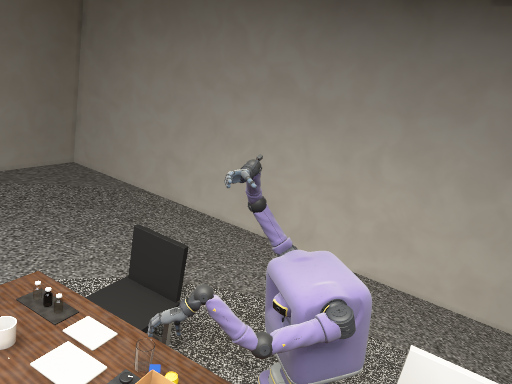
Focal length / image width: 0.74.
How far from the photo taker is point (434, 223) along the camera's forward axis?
3.884 meters

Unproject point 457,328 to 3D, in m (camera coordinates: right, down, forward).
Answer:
(1.933, 1.309, 3.658)

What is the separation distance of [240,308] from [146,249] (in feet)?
3.982

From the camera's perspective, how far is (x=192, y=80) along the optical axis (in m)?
4.876

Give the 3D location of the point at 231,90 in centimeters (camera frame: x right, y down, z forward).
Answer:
(-29.9, -123.8, 465.1)

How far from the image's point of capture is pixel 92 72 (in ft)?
18.465

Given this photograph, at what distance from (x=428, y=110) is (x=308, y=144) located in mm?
1273

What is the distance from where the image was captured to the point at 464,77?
3.541m

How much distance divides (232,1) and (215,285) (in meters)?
3.216

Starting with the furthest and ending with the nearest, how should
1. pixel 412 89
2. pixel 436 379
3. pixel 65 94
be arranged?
1. pixel 65 94
2. pixel 412 89
3. pixel 436 379

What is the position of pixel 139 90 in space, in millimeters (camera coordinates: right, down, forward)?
(-1617, -1409, 5292)

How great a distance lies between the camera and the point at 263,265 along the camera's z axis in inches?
161.09

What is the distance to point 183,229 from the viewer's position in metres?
4.554

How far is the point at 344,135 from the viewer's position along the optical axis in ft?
13.562

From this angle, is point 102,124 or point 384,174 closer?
point 384,174

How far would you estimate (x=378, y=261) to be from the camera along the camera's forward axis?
421.3 cm

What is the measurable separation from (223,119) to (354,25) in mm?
1844

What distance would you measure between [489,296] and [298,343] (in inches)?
128.58

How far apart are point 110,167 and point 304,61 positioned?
3.364 m

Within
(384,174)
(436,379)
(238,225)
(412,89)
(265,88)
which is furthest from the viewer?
(238,225)

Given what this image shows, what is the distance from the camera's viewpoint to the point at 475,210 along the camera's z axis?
3.696m

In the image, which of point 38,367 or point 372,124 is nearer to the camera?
point 38,367

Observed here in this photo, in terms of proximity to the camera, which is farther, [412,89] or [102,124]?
[102,124]
